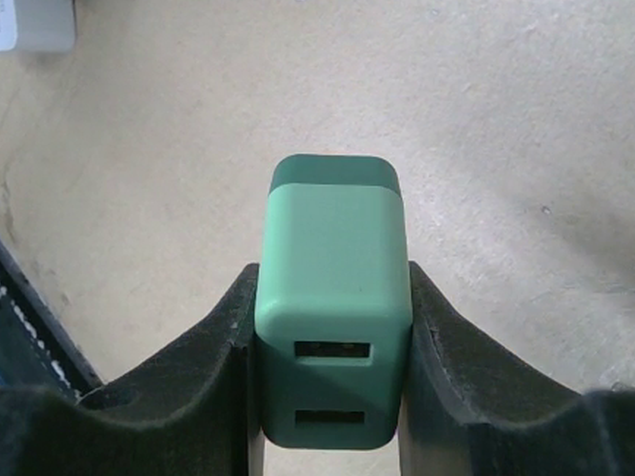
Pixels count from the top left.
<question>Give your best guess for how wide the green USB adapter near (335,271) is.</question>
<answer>Around 25 mm, I'd say.</answer>
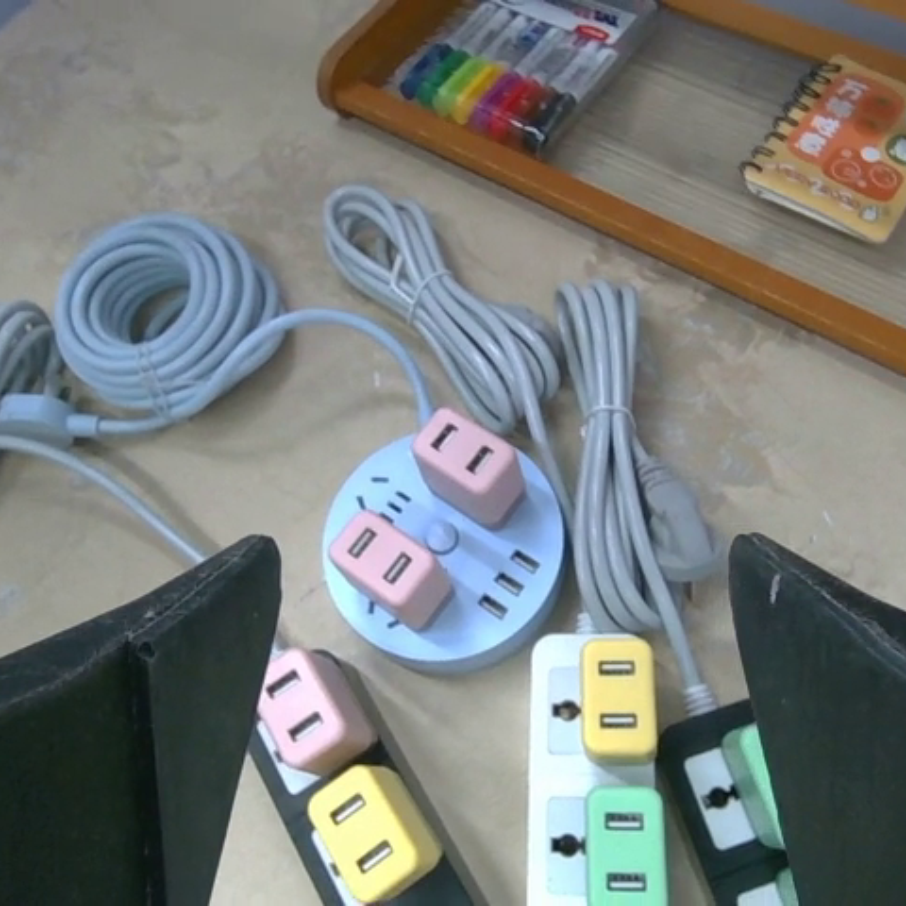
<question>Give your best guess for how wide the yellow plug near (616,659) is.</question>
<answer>Around 24 mm, I'd say.</answer>
